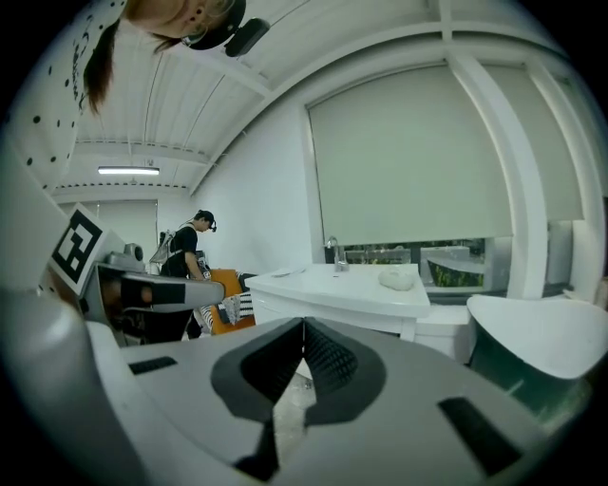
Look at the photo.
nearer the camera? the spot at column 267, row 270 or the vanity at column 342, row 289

The vanity at column 342, row 289

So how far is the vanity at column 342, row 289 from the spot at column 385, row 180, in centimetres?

Around 88 cm

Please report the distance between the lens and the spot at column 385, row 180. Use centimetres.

Around 97 cm

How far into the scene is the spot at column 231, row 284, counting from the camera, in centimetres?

Around 173 cm

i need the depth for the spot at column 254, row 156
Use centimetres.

Around 161 cm

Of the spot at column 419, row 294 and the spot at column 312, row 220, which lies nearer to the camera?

The spot at column 419, row 294

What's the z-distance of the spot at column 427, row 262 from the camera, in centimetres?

Around 141 cm

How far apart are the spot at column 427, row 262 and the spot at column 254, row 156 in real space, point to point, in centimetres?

Around 251 cm

